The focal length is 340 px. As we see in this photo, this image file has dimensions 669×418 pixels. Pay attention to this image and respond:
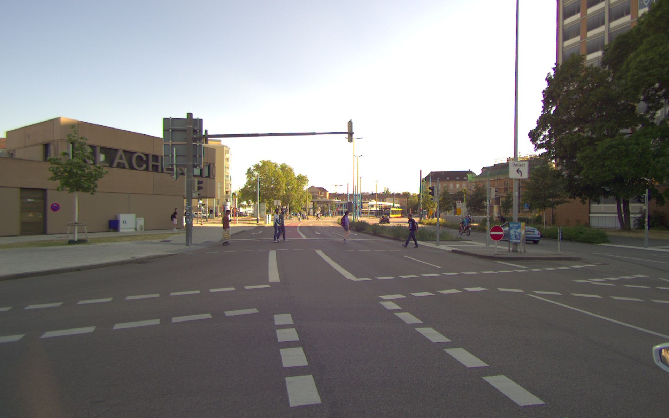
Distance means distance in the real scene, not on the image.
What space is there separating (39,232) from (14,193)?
2625 millimetres

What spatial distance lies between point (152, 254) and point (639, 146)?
106 feet

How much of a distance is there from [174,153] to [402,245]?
39.7 feet

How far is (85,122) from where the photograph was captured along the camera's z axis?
79.2 feet

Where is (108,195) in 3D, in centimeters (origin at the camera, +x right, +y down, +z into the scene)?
(-1699, -117, 2545)

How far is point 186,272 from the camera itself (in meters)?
8.58

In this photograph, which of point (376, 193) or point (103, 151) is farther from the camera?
point (376, 193)

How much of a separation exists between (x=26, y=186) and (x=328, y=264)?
74.3 feet

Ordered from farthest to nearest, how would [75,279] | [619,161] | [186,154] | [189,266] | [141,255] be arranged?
[619,161]
[186,154]
[141,255]
[189,266]
[75,279]

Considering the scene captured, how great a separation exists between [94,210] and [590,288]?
94.4 feet

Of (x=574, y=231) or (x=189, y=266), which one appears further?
(x=574, y=231)

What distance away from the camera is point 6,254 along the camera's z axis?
12142 millimetres

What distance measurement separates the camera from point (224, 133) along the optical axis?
16862mm

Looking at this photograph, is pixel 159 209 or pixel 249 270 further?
pixel 159 209

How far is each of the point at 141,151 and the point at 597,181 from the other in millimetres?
38975

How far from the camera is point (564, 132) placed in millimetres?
30459

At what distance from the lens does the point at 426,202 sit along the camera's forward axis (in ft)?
212

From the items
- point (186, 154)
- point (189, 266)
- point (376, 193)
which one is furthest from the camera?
point (376, 193)

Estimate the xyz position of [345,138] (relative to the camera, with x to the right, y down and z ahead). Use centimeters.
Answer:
(45, -371, 1822)

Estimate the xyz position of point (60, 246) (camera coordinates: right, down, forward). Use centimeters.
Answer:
(-1163, 143, 1441)

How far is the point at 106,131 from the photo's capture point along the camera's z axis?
1000 inches

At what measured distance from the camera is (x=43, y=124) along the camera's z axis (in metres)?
23.8

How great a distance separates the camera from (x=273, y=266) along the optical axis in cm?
931
